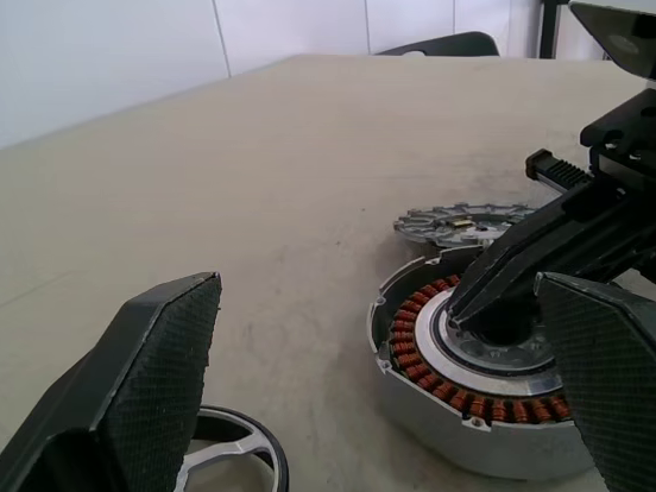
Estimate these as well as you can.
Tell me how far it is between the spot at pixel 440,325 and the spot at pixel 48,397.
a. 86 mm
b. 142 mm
b
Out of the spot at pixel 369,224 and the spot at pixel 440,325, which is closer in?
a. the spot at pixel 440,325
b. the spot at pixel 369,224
a
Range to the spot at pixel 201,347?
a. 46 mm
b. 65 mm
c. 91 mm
c
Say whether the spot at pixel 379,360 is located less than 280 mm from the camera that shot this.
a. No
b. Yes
b
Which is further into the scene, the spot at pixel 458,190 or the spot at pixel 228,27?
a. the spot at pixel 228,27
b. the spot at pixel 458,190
a
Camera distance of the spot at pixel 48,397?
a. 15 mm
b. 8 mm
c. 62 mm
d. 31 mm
c
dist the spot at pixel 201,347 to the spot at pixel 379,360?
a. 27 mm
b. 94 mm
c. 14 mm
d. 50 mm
b
